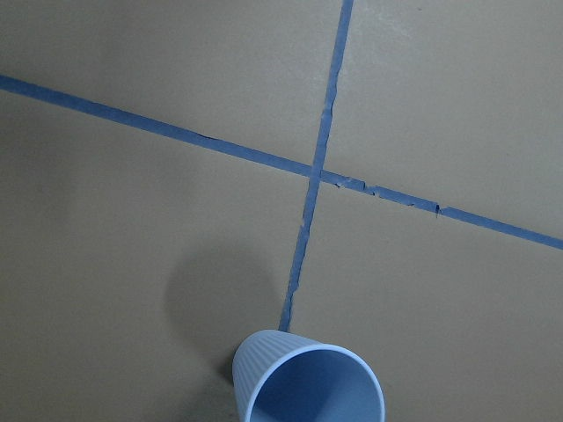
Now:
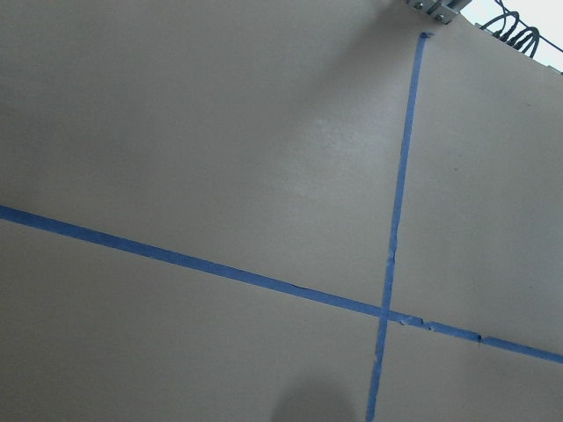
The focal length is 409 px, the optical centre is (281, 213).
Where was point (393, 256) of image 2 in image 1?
[331, 108]
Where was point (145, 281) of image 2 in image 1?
[6, 119]
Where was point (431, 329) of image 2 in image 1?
[375, 194]
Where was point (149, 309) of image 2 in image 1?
[13, 151]
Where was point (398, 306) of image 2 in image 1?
[333, 166]
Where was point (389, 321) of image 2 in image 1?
[321, 182]
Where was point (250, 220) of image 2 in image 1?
[141, 54]
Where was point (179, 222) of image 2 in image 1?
[48, 52]
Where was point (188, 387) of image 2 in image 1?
[65, 240]
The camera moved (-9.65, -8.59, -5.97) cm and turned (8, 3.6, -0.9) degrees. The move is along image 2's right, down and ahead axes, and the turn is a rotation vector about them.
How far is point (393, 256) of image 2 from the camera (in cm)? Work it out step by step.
In image 1: (331, 108)
Lens distortion: small
Corrected for the turn = (331, 108) rotated by (-8, -3.6, 0.9) degrees = (305, 168)
Shift in x = 305 - 393 = -88 px
Pixels from centre = 305 - 281 = 24 px
Depth = (focal length · move right - pixels from centre · move ahead) / shift = (409 · (-9.65) - 24 · (-5.97)) / (-88) = (-3946.85 - (-143.28)) / (-88) = -3803.57 / (-88) = 43.2 cm
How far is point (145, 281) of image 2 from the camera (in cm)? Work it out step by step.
In image 1: (6, 119)
Lens distortion: small
Corrected for the turn = (6, 119) rotated by (-8, -3.6, 0.9) degrees = (-25, 170)
Shift in x = -25 - 145 = -170 px
Pixels from centre = -25 - 281 = -306 px
Depth = (focal length · move right - pixels from centre · move ahead) / shift = (409 · (-9.65) - (-306) · (-5.97)) / (-170) = (-3946.85 - 1826.82) / (-170) = -5773.67 / (-170) = 34.0 cm
